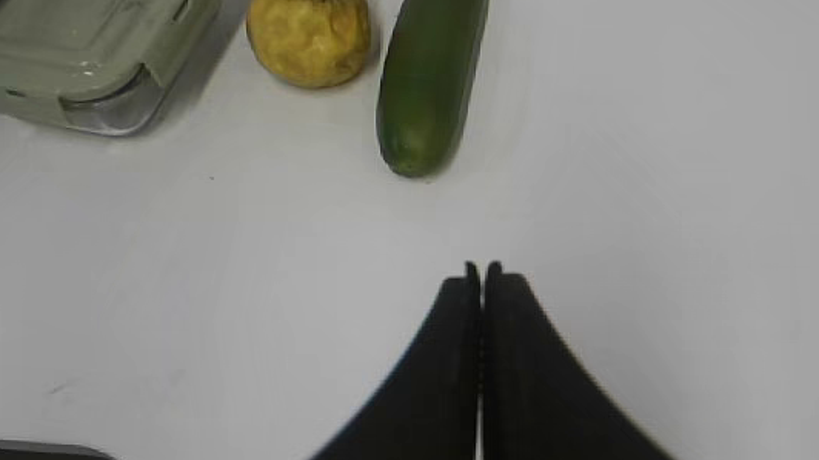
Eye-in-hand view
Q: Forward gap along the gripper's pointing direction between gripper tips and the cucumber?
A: ~30 cm
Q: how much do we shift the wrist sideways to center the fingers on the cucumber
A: 2 cm left
